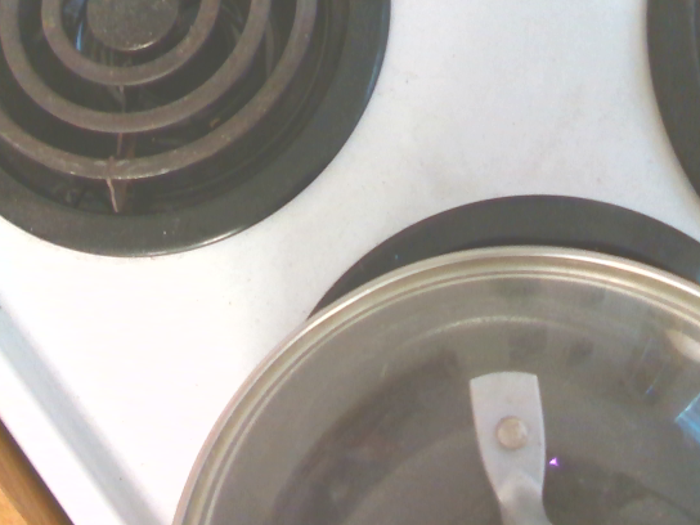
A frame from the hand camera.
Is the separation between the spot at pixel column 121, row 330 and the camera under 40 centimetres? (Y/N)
Y.
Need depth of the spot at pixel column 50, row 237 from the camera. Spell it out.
Thirty centimetres.
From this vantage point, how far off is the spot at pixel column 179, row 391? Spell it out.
Twenty-nine centimetres.
